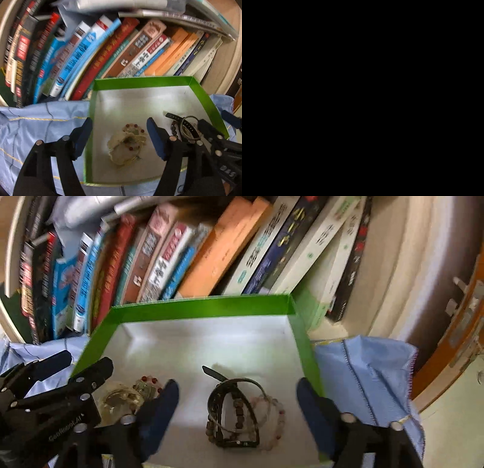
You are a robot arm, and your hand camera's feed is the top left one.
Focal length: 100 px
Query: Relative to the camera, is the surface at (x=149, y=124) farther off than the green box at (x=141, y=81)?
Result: no
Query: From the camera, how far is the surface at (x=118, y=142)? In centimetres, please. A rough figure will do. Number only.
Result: 15
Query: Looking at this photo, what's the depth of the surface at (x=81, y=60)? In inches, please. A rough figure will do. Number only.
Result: 7
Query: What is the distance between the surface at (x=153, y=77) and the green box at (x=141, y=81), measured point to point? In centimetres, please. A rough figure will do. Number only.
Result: 3
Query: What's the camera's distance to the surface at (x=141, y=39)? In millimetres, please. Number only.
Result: 158
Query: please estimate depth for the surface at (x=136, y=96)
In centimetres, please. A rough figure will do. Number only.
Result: 26
